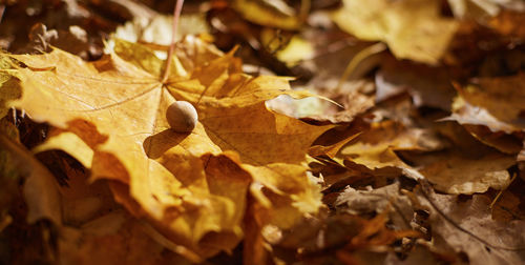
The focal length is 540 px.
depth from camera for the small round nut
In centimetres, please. 25.5 cm
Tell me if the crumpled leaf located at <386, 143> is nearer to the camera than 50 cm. Yes
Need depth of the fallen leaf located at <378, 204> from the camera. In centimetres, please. 24.1 cm
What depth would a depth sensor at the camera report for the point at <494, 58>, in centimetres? 41.5 cm
